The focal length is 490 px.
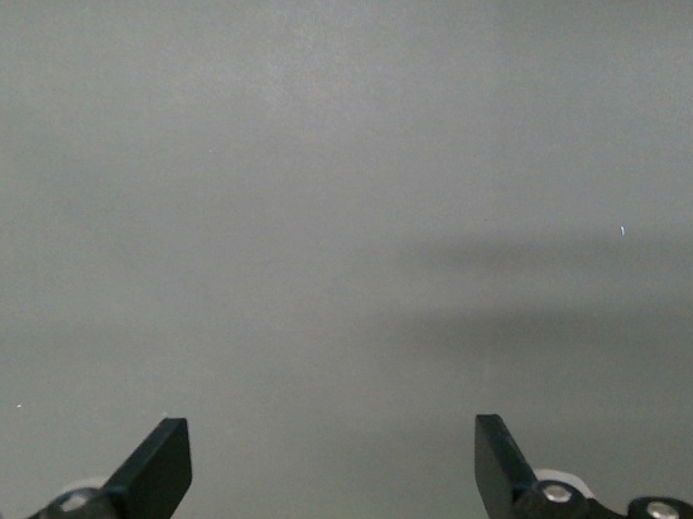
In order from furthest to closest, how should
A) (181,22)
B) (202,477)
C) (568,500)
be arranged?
1. (202,477)
2. (181,22)
3. (568,500)

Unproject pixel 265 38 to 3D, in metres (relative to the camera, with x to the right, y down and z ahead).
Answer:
(-0.077, -0.212, 0.472)

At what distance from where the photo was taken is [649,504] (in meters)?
0.10

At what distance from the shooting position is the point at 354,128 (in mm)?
481

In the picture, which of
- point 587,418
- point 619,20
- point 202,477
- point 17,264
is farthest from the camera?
point 202,477

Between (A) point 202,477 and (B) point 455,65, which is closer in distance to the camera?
(B) point 455,65

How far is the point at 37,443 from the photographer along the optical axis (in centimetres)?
62.4

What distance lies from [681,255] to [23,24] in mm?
694

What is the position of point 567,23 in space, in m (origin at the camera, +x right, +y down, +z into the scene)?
(0.200, -0.214, 0.434)

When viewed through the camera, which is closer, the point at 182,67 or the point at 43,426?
the point at 182,67

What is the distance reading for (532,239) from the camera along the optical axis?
484 millimetres

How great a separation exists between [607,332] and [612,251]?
0.09 metres

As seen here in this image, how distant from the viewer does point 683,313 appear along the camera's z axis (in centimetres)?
48.3

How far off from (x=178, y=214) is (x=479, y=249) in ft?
1.04

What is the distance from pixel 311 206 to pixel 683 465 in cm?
49.9

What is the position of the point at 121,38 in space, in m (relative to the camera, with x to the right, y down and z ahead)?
(-0.221, -0.218, 0.489)

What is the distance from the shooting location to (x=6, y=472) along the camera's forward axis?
2.102ft

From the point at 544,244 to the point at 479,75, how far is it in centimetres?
17.7

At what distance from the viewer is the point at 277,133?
19.36 inches

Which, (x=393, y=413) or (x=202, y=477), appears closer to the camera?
(x=393, y=413)

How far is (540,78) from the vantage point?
448mm

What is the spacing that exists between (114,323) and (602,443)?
568mm

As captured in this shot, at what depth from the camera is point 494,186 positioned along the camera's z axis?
0.48 metres
